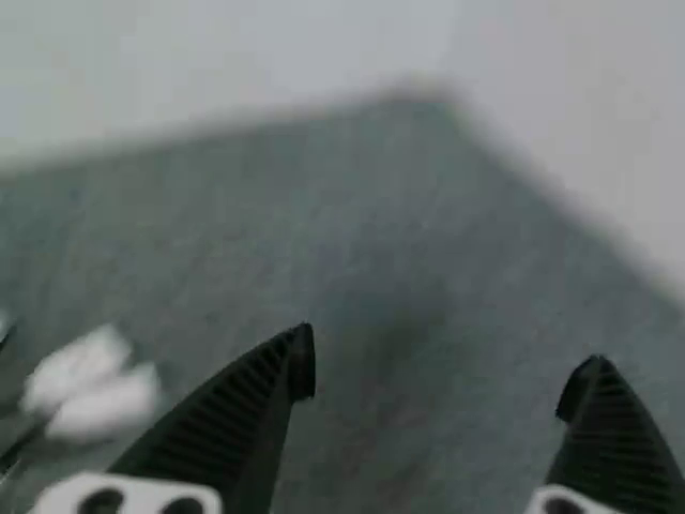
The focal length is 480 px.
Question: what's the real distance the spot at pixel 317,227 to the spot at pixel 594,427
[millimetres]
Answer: Roughly 349 millimetres.

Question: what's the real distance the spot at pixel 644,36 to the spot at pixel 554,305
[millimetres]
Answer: Roughly 228 millimetres.

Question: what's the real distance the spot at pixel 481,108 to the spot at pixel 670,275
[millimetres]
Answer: Roughly 261 millimetres.

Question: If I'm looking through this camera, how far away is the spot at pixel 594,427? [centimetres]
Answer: Its depth is about 9.2 centimetres.

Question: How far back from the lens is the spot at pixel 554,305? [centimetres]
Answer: Depth: 40.6 centimetres.

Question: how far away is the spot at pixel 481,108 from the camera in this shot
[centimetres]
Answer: Somewhere near 55.5 centimetres.

